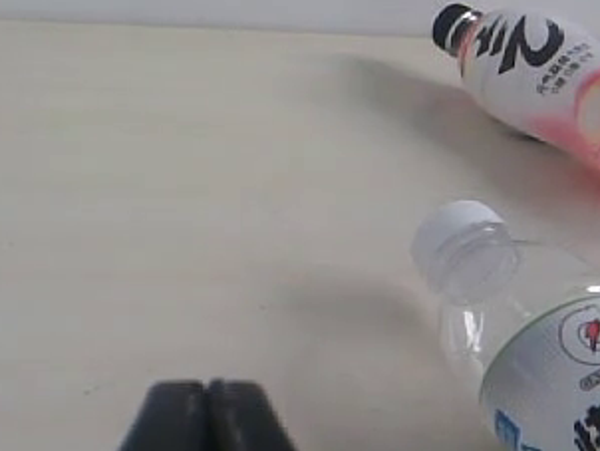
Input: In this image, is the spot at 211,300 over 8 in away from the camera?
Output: Yes
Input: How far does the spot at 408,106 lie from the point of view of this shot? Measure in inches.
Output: The depth is 23.8 in.
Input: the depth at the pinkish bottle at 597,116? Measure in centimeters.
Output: Depth: 52.4 cm.
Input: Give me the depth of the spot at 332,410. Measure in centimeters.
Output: Approximately 37.9 cm.
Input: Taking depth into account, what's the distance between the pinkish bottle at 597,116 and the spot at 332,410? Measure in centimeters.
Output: It comes to 23.9 cm.
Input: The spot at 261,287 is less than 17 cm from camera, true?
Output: No
